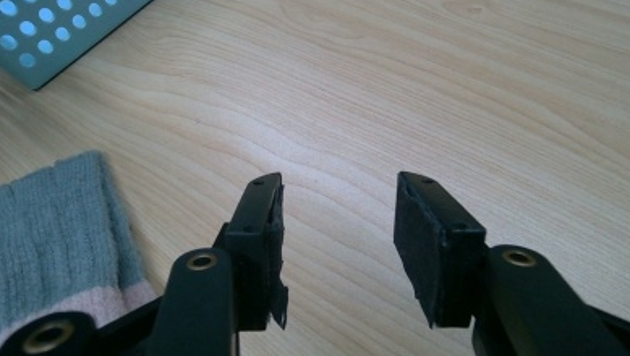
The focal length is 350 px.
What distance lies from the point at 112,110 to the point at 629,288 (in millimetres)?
312

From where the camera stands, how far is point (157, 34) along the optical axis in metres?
0.275

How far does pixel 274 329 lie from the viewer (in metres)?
0.167

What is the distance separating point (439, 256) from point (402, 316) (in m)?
0.107

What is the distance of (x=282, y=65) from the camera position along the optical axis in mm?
248

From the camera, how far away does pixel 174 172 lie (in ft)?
0.699

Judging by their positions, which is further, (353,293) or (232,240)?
(353,293)

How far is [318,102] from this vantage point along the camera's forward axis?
22.9cm

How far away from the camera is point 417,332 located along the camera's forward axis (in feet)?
0.531

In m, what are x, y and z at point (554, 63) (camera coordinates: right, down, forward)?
(0.155, -0.074, 0.228)

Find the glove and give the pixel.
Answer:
[44,225]

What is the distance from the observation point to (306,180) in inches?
8.00

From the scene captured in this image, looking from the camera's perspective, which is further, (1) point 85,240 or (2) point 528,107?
(2) point 528,107

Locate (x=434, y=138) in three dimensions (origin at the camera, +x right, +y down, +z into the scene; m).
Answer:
(0.071, -0.024, 0.210)

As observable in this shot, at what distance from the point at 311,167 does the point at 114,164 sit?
0.411 ft

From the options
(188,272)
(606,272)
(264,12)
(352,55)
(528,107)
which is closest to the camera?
(188,272)

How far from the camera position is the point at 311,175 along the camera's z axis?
204mm

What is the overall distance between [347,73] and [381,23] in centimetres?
5.5
